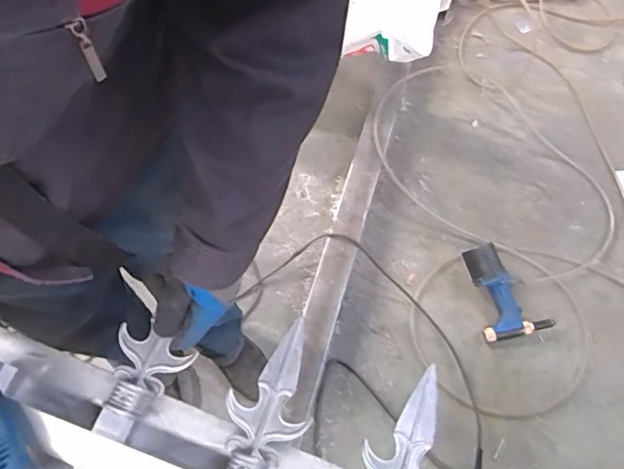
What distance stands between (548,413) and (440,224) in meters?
0.511

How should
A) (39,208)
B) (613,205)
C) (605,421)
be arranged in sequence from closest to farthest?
(39,208) < (605,421) < (613,205)

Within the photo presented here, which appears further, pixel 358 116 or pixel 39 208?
pixel 358 116

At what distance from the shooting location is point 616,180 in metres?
1.404

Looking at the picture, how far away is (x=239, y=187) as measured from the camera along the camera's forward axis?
0.443m

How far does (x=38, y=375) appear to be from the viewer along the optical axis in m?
0.538

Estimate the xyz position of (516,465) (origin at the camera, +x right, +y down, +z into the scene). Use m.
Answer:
(0.443, 0.501, 1.136)

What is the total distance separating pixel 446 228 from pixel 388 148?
27.2 cm

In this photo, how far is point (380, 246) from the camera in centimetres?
135.0

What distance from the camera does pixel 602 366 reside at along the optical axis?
48.37 inches

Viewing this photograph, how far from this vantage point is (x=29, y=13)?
197 mm

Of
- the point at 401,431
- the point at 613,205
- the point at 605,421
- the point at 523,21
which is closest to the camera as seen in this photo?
the point at 401,431

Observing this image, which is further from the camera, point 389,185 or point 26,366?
point 389,185

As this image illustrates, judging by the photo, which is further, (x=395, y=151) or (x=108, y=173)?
(x=395, y=151)

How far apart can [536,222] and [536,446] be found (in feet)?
1.788

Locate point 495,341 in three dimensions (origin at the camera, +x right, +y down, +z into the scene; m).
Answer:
(0.434, 0.253, 1.242)

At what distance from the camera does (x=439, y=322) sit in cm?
129.2

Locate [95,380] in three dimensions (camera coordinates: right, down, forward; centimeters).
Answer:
(-22.2, 14.9, 53.6)

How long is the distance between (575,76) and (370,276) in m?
0.871

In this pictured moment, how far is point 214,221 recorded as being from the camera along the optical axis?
452mm

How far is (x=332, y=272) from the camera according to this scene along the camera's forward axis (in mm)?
1235

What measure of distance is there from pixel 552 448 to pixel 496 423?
12.9 centimetres

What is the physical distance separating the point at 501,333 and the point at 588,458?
32.0cm
